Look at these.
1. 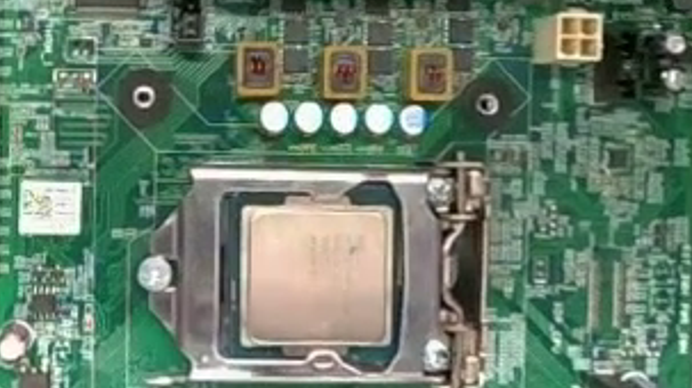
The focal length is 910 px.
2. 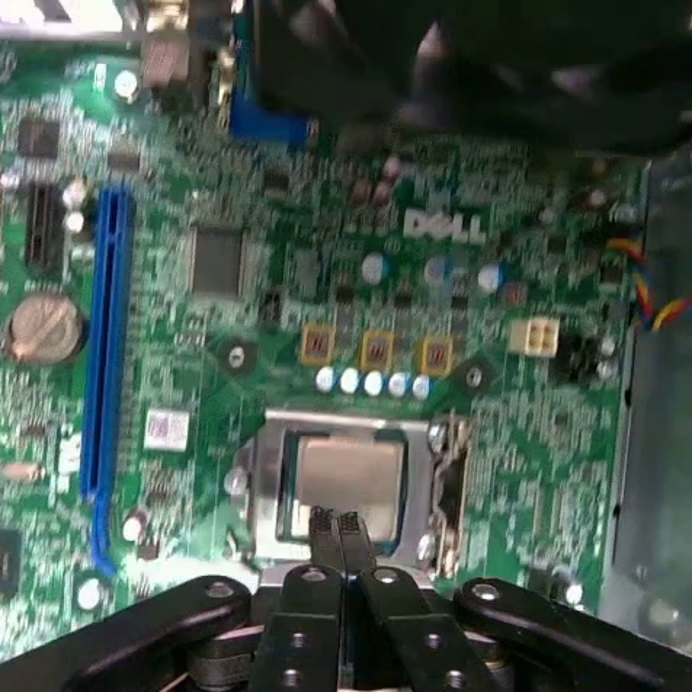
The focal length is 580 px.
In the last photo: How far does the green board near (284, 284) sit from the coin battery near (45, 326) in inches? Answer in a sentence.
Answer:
I get 3 in.
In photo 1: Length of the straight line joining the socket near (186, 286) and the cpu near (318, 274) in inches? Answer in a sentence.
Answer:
I'd say 1 in.
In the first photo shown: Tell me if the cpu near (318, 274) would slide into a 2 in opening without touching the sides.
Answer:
yes
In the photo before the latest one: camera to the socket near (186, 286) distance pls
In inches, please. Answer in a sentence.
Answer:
The camera is 8 in from the socket near (186, 286).
